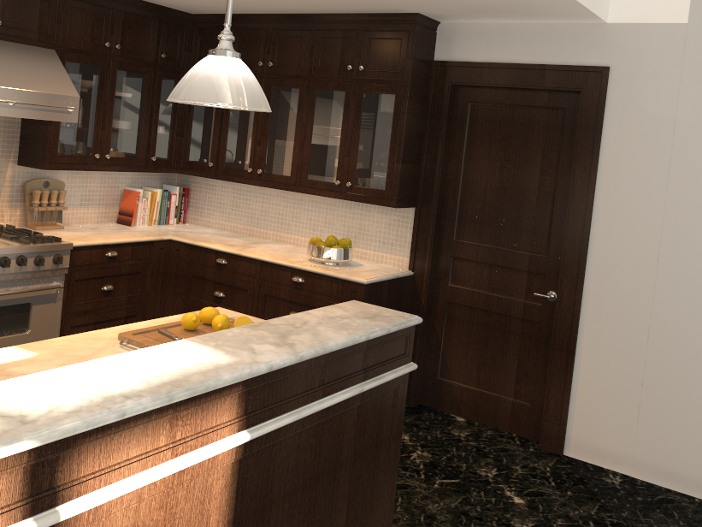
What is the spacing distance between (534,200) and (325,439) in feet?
8.87

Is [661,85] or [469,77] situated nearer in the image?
[661,85]

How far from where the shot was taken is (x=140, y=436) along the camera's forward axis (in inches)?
73.1

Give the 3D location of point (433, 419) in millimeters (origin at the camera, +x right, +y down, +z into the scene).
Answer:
(535, 1000, 5074)

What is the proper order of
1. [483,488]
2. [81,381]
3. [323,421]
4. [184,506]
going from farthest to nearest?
[483,488] → [323,421] → [184,506] → [81,381]

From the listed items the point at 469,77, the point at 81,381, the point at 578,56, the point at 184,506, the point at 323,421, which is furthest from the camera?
the point at 469,77

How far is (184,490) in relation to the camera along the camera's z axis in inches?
79.9

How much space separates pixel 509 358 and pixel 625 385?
29.0 inches

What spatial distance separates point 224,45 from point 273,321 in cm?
98

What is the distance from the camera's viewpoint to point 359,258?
5.40 m

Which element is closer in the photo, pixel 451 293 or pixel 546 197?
pixel 546 197

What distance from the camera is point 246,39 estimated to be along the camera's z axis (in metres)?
5.43

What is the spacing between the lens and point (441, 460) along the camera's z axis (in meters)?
4.45

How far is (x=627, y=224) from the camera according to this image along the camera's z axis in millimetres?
4413

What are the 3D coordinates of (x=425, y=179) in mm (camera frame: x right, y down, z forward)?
(501, -567, 5065)

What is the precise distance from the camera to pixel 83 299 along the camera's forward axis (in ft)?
16.4

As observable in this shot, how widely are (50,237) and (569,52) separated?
343 centimetres

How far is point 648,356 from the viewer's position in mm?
4427

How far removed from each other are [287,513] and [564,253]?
108 inches

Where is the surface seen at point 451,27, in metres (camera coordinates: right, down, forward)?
(0.67, -1.55, 4.87)

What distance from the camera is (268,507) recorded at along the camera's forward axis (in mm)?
2376

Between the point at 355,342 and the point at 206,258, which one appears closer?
the point at 355,342

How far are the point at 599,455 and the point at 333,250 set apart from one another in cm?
200
